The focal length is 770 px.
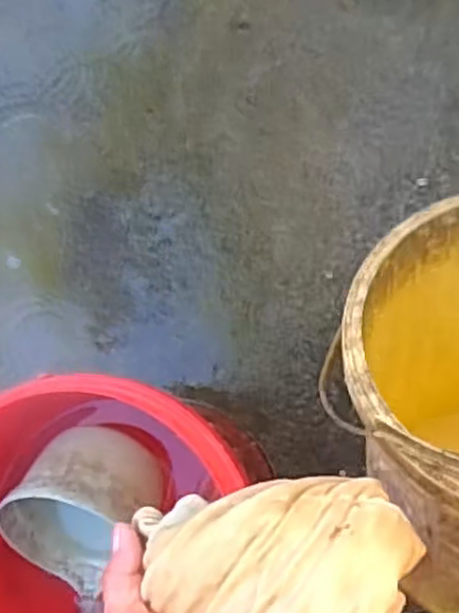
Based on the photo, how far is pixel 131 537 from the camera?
36.3 cm

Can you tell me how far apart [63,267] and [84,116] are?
0.602 feet

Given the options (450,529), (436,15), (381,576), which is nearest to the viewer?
(381,576)

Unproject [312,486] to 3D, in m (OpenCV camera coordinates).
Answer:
(0.038, 0.083, 0.344)

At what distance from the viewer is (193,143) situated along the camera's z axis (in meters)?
0.962

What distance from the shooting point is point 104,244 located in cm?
96.4

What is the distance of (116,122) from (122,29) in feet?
0.375

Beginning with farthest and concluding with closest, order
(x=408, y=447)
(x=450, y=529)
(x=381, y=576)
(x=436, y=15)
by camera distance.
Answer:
(x=436, y=15), (x=450, y=529), (x=408, y=447), (x=381, y=576)

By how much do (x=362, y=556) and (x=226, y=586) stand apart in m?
0.061

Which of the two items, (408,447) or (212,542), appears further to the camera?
(408,447)

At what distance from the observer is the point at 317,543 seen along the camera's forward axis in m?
0.324

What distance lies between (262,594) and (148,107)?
2.475ft

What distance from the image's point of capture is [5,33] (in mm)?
1024

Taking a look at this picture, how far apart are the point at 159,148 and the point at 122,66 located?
11.2 centimetres

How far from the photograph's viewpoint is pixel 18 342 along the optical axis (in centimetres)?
97.4

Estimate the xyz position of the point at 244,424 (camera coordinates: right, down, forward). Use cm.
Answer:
(1.8, 14.0, 90.4)

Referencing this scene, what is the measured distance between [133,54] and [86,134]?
0.114 meters

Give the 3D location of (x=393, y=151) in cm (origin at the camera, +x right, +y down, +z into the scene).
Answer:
(19.2, -17.8, 90.6)

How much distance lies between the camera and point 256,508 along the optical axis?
334 mm

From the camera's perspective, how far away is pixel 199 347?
92.5 centimetres

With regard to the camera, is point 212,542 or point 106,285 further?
point 106,285

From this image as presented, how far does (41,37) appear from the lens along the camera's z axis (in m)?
1.010

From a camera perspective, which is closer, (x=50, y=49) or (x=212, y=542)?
(x=212, y=542)
